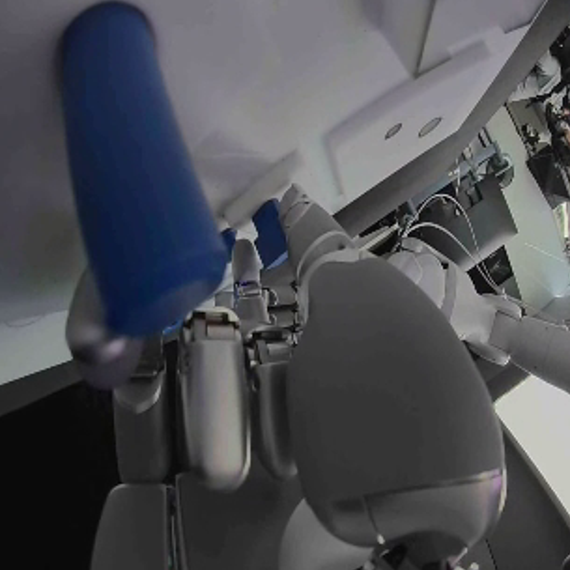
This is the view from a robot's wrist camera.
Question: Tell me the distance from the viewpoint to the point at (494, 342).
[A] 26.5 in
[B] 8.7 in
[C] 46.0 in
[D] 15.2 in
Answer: [D]

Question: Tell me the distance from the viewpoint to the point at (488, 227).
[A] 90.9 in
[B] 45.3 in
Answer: [B]

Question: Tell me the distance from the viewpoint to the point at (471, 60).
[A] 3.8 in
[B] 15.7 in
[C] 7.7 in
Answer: [A]

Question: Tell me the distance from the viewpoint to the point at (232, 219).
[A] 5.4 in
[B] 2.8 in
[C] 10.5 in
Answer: [A]

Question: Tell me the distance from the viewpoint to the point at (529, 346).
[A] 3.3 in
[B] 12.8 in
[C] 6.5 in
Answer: [B]

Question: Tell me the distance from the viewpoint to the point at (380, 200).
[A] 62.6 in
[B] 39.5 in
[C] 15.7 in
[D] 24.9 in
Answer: [C]

